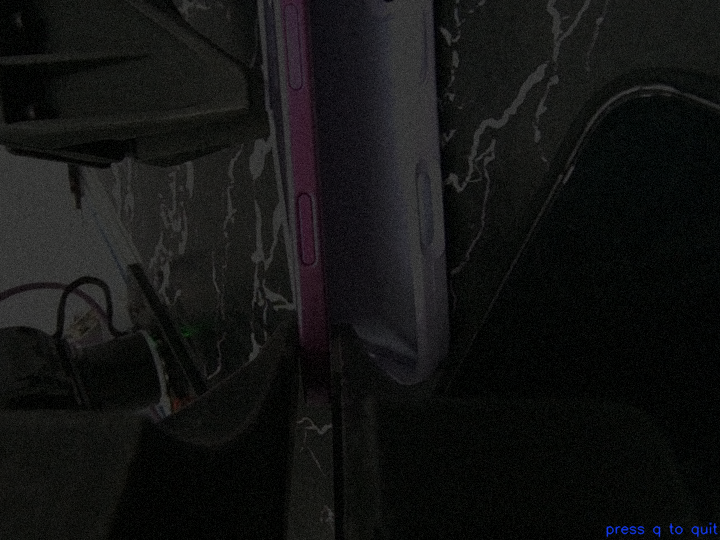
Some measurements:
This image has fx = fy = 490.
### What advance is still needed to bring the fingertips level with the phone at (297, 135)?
0.7 inches

